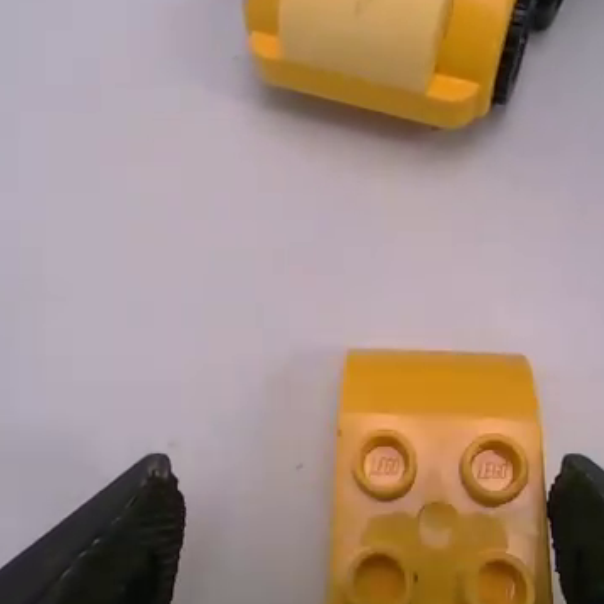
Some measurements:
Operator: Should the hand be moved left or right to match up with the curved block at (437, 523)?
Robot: Right
